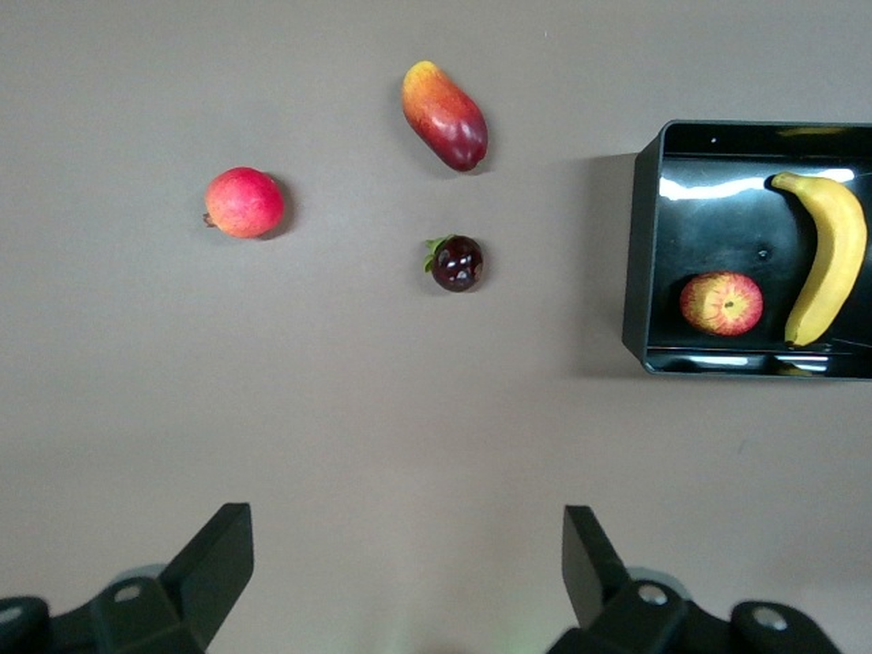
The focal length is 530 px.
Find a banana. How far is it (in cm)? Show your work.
Position in the image: (831, 259)
Edges: (816, 177), (830, 325)
Size in the image = √((830 - 816)² + (325 - 177)²) = 149 px
True size ≈ 15.9 cm
Distance = focal length · true size / size in the image = 530 · 15.9 / 149 = 56.6 cm
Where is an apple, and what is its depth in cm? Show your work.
Position in the image: (721, 304)
Edges: (721, 271), (721, 335)
Size in the image = 335 - 271 = 64 px
True size ≈ 6.7 cm
Distance = focal length · true size / size in the image = 530 · 6.7 / 64 = 55.5 cm
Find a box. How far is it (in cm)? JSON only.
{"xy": [641, 245], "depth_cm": 54.7}
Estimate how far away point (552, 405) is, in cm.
63.3
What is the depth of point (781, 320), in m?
0.607
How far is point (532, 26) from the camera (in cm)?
57.1
